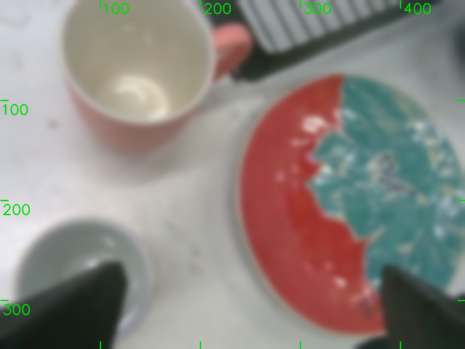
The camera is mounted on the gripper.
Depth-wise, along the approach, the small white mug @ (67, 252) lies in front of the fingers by 5.3 centimeters.
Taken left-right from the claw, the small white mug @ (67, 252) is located 10.4 centimeters to the left.
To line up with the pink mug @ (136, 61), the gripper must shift left.
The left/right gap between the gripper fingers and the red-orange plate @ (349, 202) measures 7.4 centimeters to the right.
